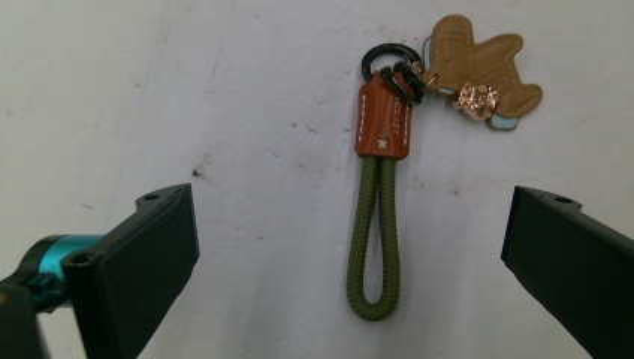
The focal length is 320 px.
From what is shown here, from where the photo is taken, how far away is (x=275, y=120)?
15.7 cm

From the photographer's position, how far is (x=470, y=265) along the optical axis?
136 millimetres

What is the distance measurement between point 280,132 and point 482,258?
0.346 ft

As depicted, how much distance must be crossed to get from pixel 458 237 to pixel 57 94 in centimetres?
21.4

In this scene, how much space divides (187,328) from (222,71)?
0.404 feet

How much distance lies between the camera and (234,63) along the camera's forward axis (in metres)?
0.165

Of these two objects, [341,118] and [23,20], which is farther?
[23,20]

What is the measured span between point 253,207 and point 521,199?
10.5 cm

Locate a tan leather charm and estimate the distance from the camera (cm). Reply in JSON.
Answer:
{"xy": [483, 71], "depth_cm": 14.2}

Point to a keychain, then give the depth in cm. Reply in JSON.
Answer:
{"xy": [377, 225], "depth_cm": 14.3}

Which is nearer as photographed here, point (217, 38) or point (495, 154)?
point (495, 154)

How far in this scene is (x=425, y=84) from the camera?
0.140m

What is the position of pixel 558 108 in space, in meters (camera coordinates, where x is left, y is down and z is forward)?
(-0.109, -0.032, 0.145)

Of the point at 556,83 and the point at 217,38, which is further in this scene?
the point at 217,38

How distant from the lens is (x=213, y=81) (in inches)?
6.47

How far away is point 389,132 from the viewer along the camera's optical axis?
137 mm

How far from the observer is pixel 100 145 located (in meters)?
0.163

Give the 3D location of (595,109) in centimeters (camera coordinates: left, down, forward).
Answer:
(-12.5, -3.1, 14.3)

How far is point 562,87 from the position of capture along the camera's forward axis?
146 mm
